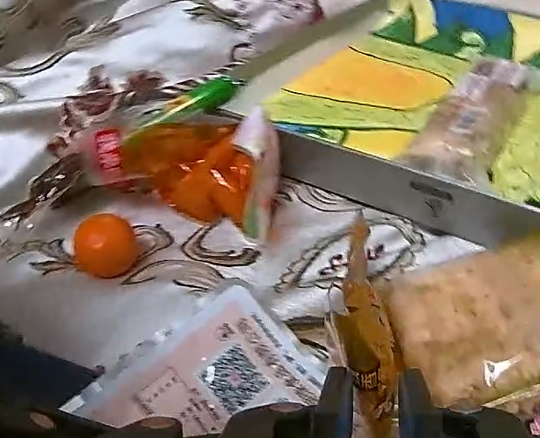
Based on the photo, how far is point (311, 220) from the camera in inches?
12.75

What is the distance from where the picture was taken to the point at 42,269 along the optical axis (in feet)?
0.940

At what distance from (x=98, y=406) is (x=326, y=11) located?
436 mm

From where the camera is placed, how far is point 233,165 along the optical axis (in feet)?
1.056

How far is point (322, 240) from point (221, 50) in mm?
238

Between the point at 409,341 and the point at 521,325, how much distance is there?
40 mm

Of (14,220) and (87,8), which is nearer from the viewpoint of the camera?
(14,220)

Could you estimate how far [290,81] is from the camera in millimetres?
454

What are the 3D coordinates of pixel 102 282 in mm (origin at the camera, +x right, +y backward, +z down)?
(-83, -281, 30)

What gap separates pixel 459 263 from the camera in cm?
23.9

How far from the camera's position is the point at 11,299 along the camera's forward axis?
0.267 meters

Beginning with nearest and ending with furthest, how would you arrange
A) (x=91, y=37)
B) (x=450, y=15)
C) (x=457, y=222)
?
1. (x=457, y=222)
2. (x=91, y=37)
3. (x=450, y=15)

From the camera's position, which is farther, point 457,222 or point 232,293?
point 457,222

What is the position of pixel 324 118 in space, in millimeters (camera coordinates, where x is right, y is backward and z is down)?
(37, -403, -69)

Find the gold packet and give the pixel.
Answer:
(369, 361)

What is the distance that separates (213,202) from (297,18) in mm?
257

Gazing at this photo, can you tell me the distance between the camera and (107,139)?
301 millimetres

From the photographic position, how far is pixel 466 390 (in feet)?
0.551
